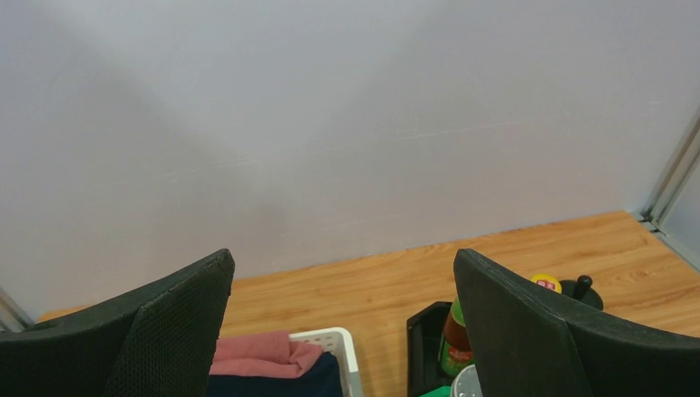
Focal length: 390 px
* **estimated depth of the spot at (574, 17) (m):** 0.525
* **the spot at (559, 336) depth from viewpoint (m):** 0.077
* **the spot at (593, 88) depth (m):** 0.599
* **the spot at (621, 11) camera distance (m):** 0.533
